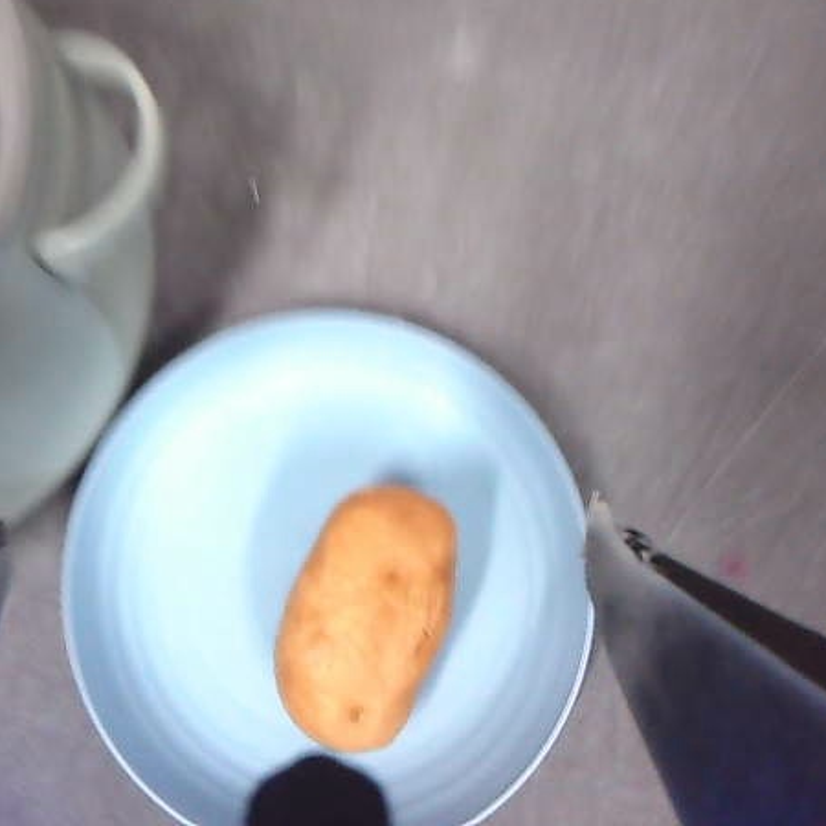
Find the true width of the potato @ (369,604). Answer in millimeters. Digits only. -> 52
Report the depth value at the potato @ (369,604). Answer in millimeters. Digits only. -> 276
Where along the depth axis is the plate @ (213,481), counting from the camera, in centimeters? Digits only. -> 34.7
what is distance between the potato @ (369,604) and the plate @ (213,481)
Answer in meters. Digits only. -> 0.099
